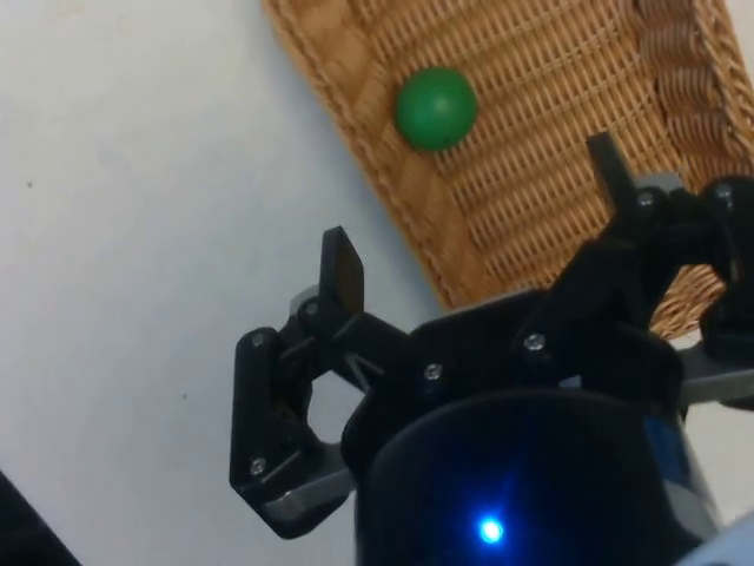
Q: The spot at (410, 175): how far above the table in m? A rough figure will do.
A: 0.04 m.
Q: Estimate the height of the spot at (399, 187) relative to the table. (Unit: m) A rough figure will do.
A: 0.06 m.
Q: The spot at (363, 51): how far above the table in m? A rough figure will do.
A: 0.02 m.
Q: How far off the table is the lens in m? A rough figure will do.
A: 0.42 m.
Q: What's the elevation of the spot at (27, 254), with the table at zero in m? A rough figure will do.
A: 0.00 m.
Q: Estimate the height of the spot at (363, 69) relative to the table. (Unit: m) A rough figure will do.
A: 0.03 m.
